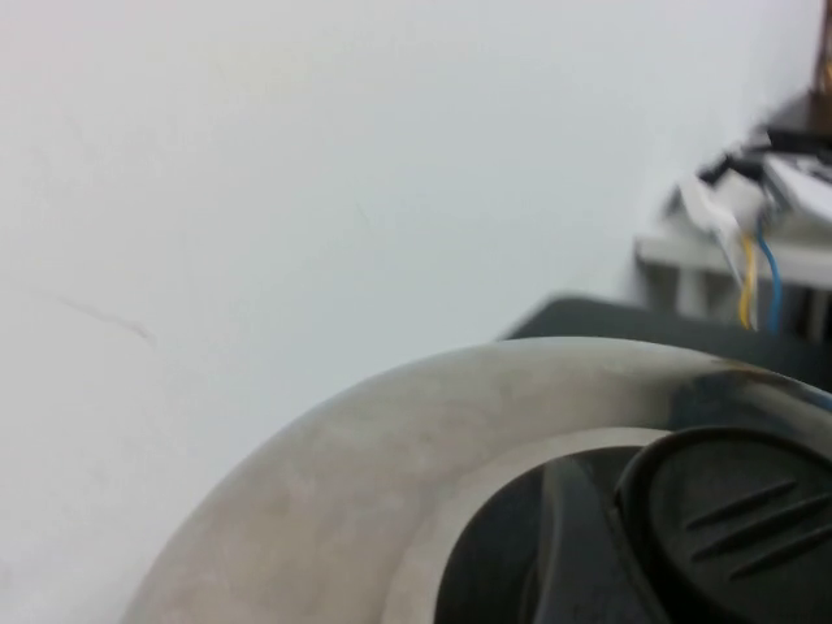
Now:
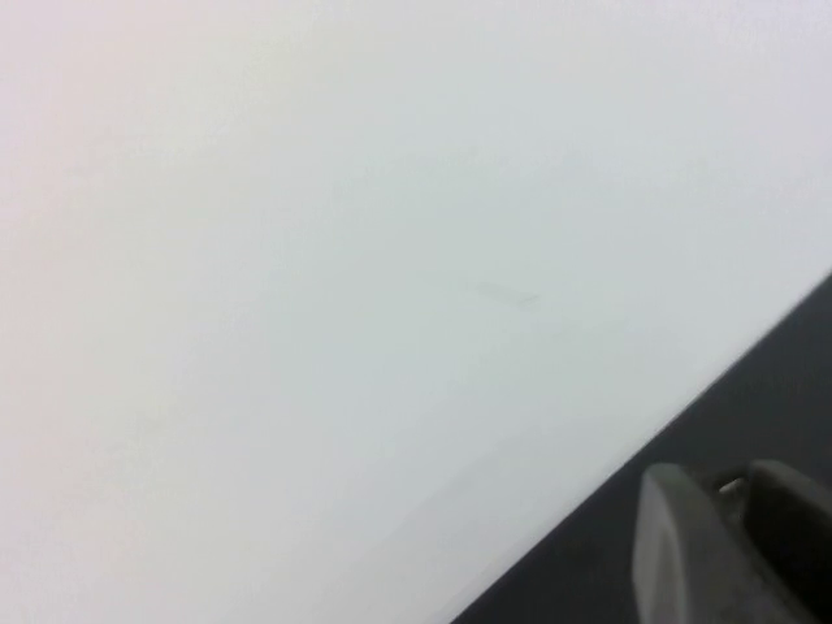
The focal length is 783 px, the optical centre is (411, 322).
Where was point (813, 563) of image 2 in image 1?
on the gripper
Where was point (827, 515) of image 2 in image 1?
on the gripper
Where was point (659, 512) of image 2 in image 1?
on the gripper
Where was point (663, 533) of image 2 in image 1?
on the gripper
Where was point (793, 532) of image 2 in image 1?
on the gripper
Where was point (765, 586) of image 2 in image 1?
on the gripper
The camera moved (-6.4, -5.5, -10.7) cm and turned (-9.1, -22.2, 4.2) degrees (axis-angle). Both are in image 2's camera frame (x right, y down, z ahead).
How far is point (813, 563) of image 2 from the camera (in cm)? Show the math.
Match in image 1: it moves with the camera, so can't triangulate
Depth ≈ 9.2 cm
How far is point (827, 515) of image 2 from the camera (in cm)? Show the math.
Match in image 1: it moves with the camera, so can't triangulate
Depth ≈ 9.3 cm
